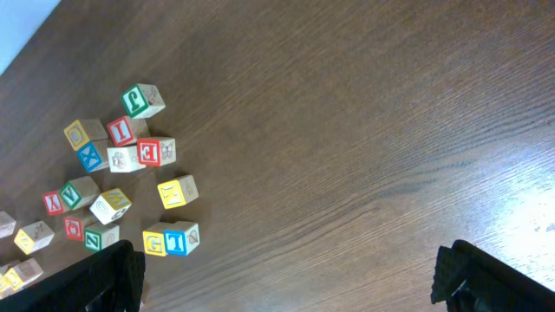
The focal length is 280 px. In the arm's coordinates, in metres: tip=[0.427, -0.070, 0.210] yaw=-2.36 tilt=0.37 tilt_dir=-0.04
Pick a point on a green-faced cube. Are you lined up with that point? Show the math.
Green-faced cube: at (141, 99)
Going straight down, the gripper lands at: (328, 157)
Error right in the picture ≈ -0.206 m
Error up in the picture ≈ 0.062 m
Picture right, in the arm's axes = (cos(yaw), sin(yaw)) = (cos(-2.36), sin(-2.36)) = (-0.710, -0.704)
Picture up, in the arm's axes = (-sin(yaw), cos(yaw)) = (0.704, -0.710)
Move = error right × picture right + error up × picture up = -0.206 × (-0.710, -0.704) + 0.062 × (0.704, -0.710) = (0.190, 0.101) m
Goal = tip + move = (0.427, -0.070) + (0.190, 0.101) = (0.617, 0.031) m
Length of the move = √(0.190² + 0.101²) = 0.215 m
Lined up (within 0.02 m)? 0.215 ≥ 0.02, so no
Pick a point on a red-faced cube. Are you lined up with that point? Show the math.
Red-faced cube: at (154, 147)
Going straight down, the gripper lands at: (328, 157)
Error right in the picture ≈ -0.193 m
Error up in the picture ≈ 0.007 m
Picture right, in the arm's axes = (cos(yaw), sin(yaw)) = (cos(-2.36), sin(-2.36)) = (-0.710, -0.704)
Picture up, in the arm's axes = (-sin(yaw), cos(yaw)) = (0.704, -0.710)
Move = error right × picture right + error up × picture up = -0.193 × (-0.710, -0.704) + 0.007 × (0.704, -0.710) = (0.142, 0.131) m
Goal = tip + move = (0.427, -0.070) + (0.142, 0.131) = (0.569, 0.061) m
Length of the move = √(0.142² + 0.131²) = 0.193 m
Lined up (within 0.02 m)? 0.193 ≥ 0.02, so no
